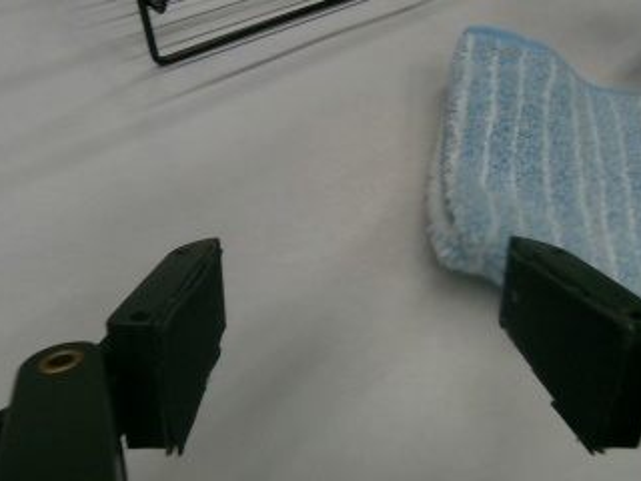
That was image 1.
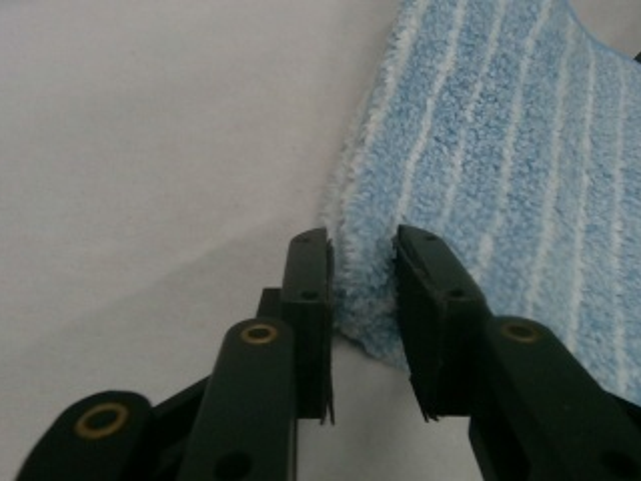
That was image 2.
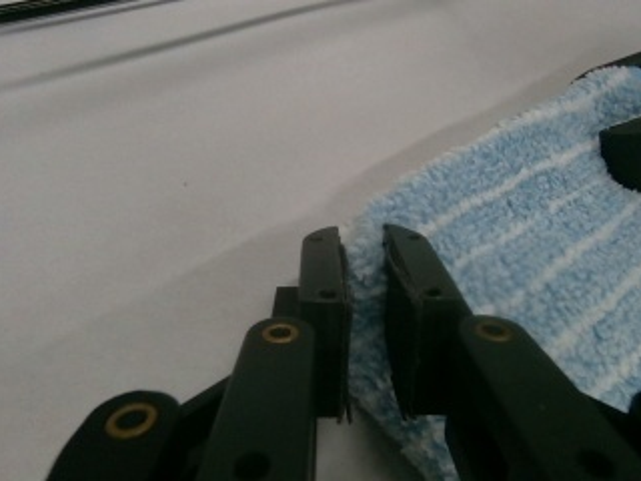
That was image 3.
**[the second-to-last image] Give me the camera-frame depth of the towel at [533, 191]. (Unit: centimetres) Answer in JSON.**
{"estimate_cm": 13.0}

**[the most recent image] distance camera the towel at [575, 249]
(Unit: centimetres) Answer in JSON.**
{"estimate_cm": 10.5}

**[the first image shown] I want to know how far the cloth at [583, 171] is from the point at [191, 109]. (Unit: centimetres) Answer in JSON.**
{"estimate_cm": 18.0}

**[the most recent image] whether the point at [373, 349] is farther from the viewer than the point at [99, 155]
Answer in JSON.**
{"estimate": false}

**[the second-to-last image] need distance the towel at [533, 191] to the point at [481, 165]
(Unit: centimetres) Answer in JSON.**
{"estimate_cm": 1.8}

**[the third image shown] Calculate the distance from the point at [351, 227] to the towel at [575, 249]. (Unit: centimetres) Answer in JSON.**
{"estimate_cm": 5.5}

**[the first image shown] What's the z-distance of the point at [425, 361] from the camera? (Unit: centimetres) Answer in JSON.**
{"estimate_cm": 15.2}

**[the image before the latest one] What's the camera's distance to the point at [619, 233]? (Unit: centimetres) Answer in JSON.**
{"estimate_cm": 13.4}

